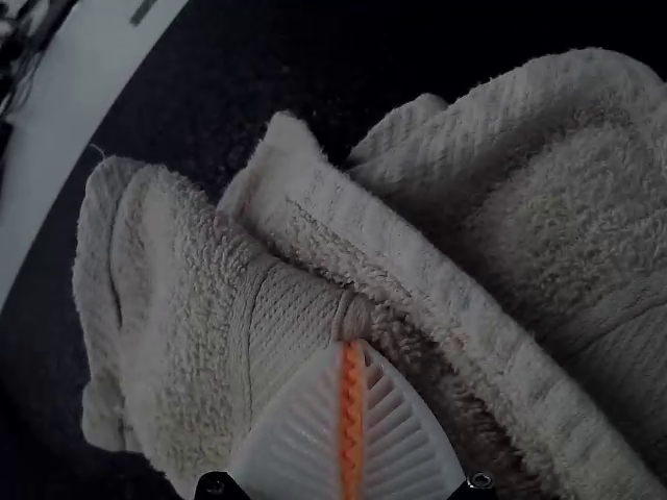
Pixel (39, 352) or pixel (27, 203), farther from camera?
pixel (27, 203)
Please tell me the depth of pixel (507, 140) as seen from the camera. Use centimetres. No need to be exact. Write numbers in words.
twelve centimetres
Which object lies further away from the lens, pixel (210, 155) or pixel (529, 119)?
pixel (210, 155)
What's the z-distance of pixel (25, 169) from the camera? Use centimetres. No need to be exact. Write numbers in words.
fifty-seven centimetres
